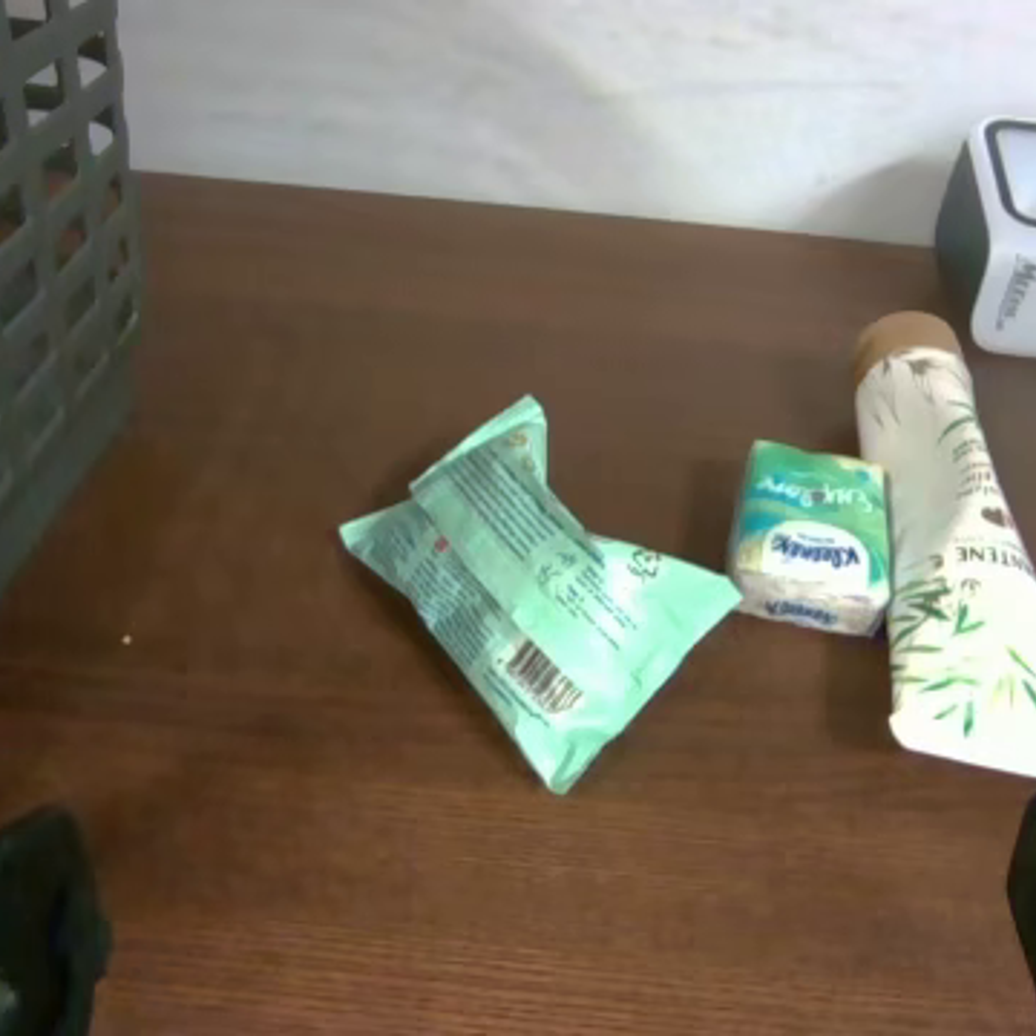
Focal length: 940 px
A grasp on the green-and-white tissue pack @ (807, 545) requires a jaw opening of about 5.3 centimetres.
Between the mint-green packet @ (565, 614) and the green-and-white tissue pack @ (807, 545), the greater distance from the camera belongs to the green-and-white tissue pack.
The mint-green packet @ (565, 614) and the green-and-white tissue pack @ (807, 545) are 9.9 centimetres apart.
